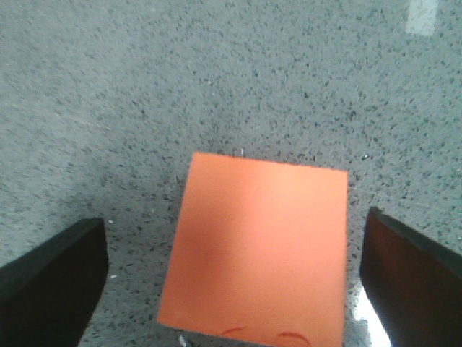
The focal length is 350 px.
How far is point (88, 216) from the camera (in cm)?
19.4
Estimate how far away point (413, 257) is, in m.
0.078
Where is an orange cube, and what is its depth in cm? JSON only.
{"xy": [257, 274], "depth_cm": 11.9}
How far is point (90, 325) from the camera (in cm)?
17.5
